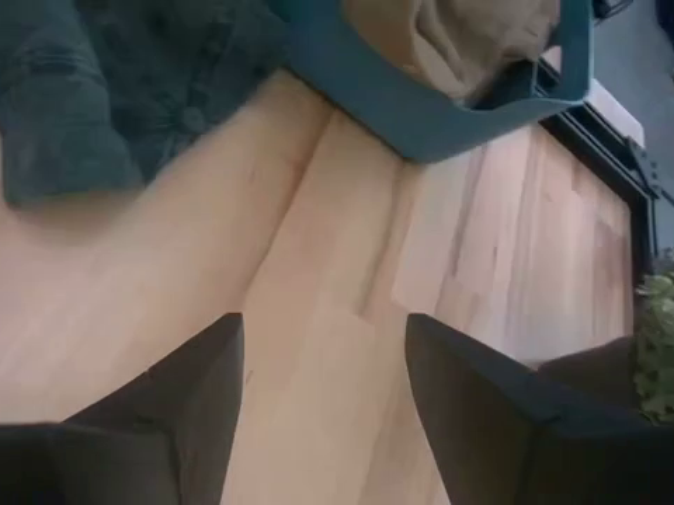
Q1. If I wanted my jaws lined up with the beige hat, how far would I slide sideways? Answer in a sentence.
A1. The sideways correction needed to align the end effector with the beige hat is 95 millimeters right.

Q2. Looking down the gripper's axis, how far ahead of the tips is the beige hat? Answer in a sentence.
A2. The beige hat lies ahead of the gripper tips, along the gripper axis, by 236 millimeters.

